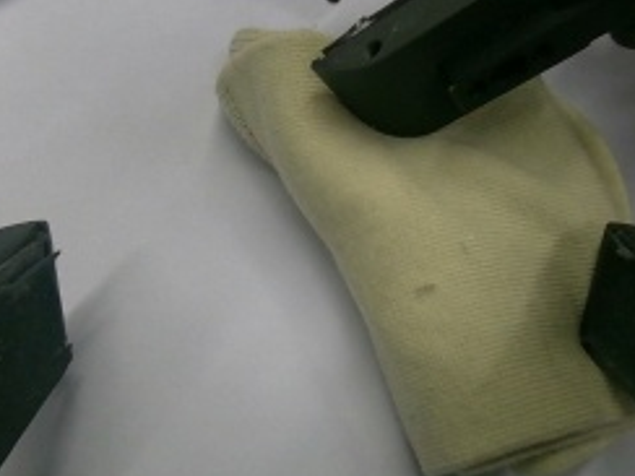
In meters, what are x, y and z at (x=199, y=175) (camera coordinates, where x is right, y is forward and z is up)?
(-0.026, 0.121, 0.013)

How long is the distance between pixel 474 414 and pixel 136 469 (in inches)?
2.19

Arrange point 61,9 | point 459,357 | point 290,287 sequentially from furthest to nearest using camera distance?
point 61,9 > point 290,287 > point 459,357

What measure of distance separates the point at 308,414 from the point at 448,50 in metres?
0.066

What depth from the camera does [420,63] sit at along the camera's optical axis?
9.1 centimetres

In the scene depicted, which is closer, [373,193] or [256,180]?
[373,193]

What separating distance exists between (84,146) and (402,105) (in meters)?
0.068

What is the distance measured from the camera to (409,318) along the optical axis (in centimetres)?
9.2

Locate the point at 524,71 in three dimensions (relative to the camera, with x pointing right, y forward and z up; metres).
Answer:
(0.033, 0.095, 0.027)

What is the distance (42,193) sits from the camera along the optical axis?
4.46 inches

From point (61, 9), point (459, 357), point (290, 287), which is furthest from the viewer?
point (61, 9)

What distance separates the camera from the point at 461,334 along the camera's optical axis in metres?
0.091

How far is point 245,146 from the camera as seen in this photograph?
4.94 inches

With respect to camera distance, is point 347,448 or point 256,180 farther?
point 256,180

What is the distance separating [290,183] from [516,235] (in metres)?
0.041

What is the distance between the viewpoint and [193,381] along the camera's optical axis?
0.100 meters

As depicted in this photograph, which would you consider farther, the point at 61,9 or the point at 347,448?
the point at 61,9

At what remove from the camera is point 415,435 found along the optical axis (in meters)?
0.091

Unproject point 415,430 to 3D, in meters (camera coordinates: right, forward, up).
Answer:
(0.016, 0.090, -0.031)

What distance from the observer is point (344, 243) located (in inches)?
3.93

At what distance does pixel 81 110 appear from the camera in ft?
0.409

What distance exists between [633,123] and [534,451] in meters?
0.094
